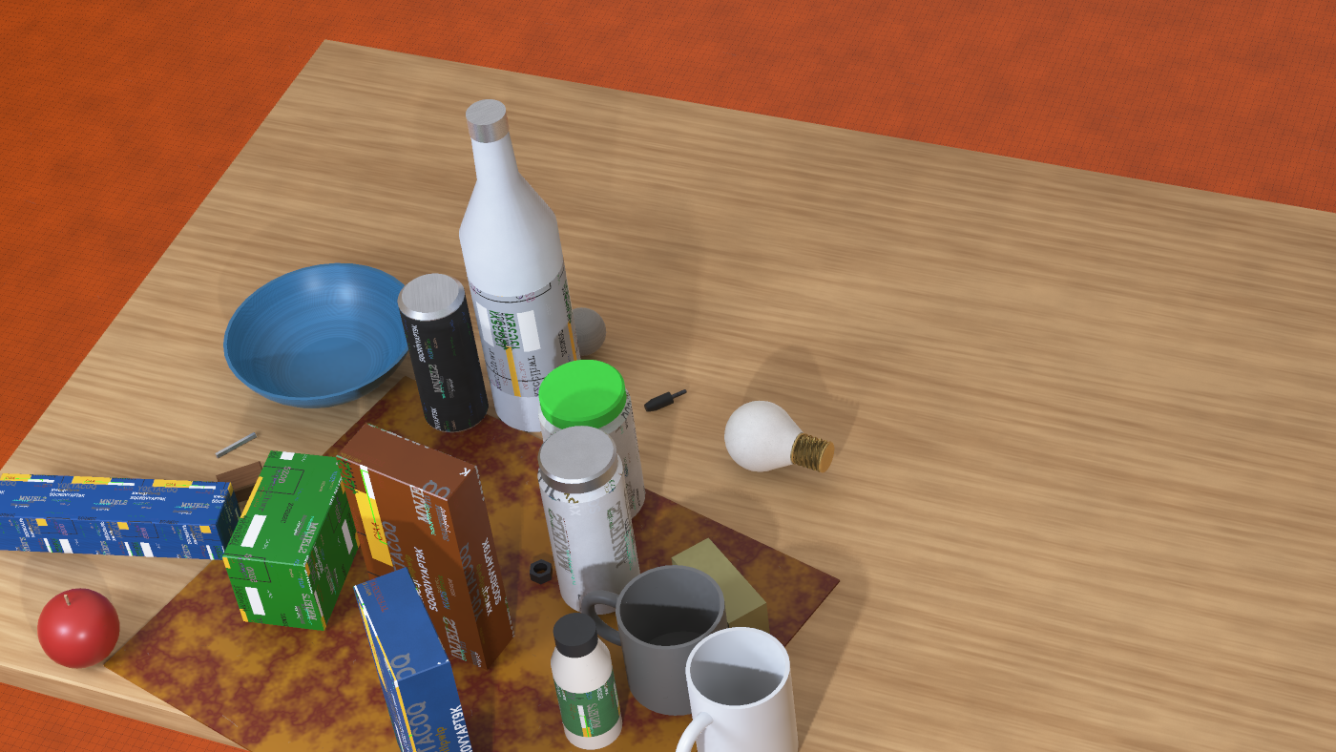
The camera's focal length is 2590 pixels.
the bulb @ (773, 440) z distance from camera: 2.00 metres
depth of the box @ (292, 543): 1.93 metres
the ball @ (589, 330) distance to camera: 2.12 metres
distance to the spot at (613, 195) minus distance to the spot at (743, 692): 0.44 metres
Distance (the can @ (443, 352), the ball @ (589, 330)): 0.15 metres
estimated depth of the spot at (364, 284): 2.19 metres
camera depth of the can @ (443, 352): 2.03 metres
